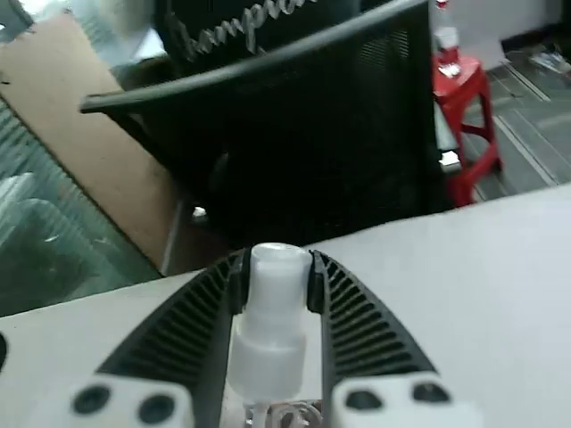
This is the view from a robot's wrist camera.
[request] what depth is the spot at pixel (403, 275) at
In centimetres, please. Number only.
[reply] 42.6
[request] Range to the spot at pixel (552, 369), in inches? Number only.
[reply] 12.6
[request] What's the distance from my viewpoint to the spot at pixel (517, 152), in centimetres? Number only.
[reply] 156.1
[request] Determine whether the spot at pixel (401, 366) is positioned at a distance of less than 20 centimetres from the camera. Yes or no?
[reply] Yes
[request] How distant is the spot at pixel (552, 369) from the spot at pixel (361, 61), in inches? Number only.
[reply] 15.5
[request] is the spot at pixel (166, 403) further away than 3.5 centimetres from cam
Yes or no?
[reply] Yes
